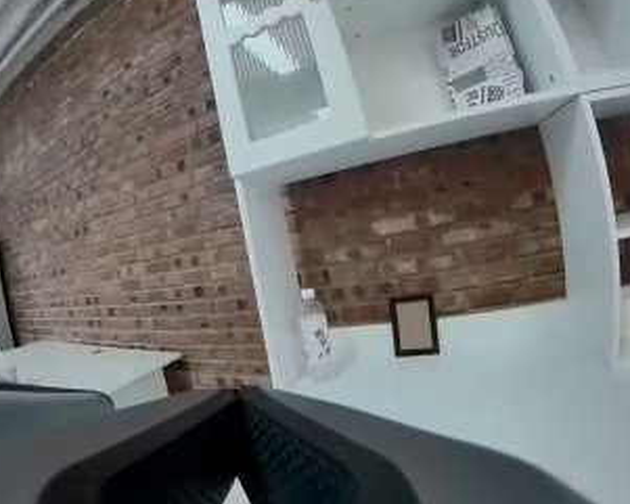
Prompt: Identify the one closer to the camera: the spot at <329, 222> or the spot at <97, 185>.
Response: the spot at <329, 222>

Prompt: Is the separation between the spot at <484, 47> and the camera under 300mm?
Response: no

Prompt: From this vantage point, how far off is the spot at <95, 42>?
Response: 1078mm

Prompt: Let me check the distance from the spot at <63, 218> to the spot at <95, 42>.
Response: 909mm

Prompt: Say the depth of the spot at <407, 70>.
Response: 736mm

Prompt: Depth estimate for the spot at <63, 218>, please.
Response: 1253mm

